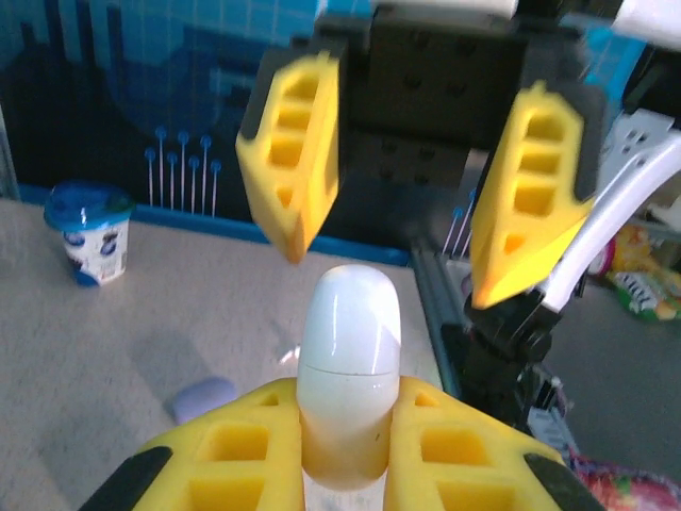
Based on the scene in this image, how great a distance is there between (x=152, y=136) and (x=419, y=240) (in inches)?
19.35

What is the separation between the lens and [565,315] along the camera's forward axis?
68.1 centimetres

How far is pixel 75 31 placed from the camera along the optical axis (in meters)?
0.599

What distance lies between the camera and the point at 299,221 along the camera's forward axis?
0.392 feet

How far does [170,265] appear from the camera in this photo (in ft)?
1.939

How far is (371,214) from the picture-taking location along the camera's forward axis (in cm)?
74.0

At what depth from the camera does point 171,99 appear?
0.646 metres

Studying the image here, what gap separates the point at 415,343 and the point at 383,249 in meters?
0.258

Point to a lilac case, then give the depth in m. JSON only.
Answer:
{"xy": [202, 399], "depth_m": 0.383}

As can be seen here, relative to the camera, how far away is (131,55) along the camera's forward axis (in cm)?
61.5

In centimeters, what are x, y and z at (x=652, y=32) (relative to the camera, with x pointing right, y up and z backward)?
(21.1, 15.0, -27.8)

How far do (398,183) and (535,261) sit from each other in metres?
0.612

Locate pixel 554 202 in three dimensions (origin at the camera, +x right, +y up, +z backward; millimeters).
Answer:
(58, 14, -112)

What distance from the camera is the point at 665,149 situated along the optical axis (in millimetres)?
355

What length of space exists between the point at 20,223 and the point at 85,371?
13.22 inches

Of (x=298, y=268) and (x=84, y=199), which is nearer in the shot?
(x=84, y=199)

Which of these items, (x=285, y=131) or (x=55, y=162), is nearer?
(x=285, y=131)

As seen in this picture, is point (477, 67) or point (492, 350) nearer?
point (477, 67)
